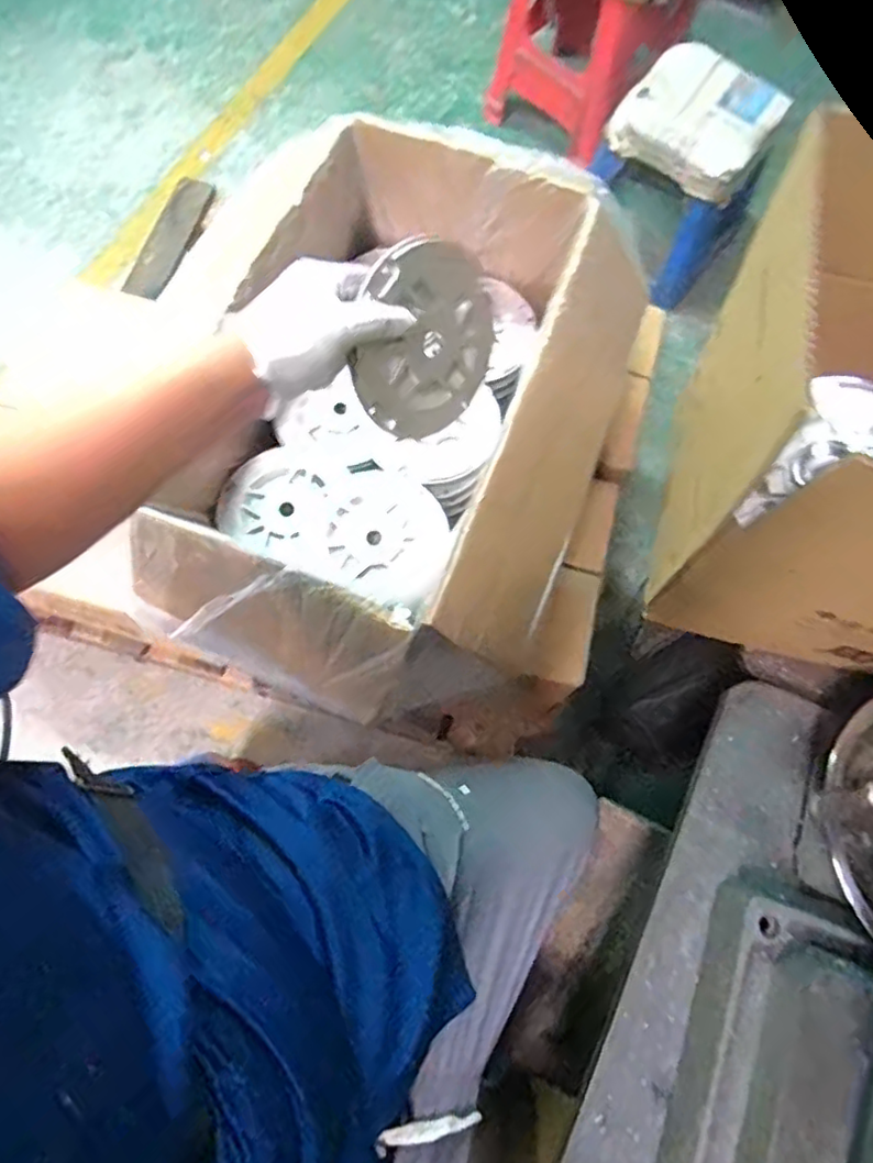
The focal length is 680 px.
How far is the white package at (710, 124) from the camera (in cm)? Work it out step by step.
Edge pixels: (635, 85), (757, 161)
Real span ≈ 27.5 cm
Span in the image = √((757 - 635)² + (161 - 85)²) = 144 px
Depth = focal length · real span / span in the image = 680 · 27.5 / 144 = 129.9 cm
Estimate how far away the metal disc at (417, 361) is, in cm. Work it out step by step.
Edge pixels: (417, 238), (417, 440)
Real span ≈ 14.7 cm
Span in the image = 440 - 238 = 202 px
Depth = focal length · real span / span in the image = 680 · 14.7 / 202 = 49.5 cm
